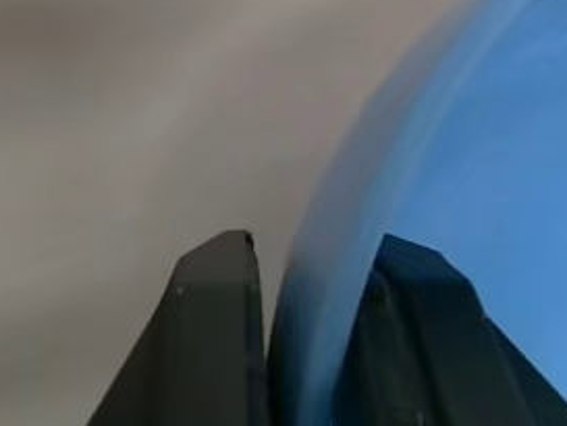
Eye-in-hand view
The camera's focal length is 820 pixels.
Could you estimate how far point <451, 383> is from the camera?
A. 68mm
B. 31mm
A.
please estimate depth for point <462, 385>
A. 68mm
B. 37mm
A.
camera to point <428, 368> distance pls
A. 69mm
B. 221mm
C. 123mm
A.
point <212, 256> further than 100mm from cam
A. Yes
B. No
B.
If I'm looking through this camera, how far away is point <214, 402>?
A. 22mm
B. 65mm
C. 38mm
B.
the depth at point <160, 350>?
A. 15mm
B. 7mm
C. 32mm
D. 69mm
D.
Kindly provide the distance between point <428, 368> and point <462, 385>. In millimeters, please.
3mm
